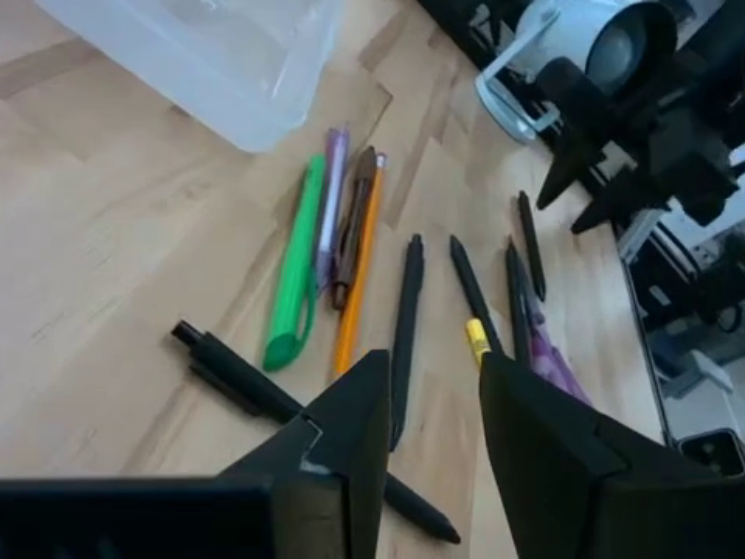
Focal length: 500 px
To center on the green marker at <298, 280>, the arm must translate left.
Along the gripper's pointing direction, the yellow marker at <474, 326> lies ahead of the fingertips by 203mm.
Lining my fingers up with the black pen at <222, 370> takes a sideways move of 76mm left.
The left/right gap between the gripper fingers and the yellow marker at <474, 326> measures 43mm right.
Depth-wise, along the approach, the black pen at <222, 370> lies in front of the fingers by 77mm.
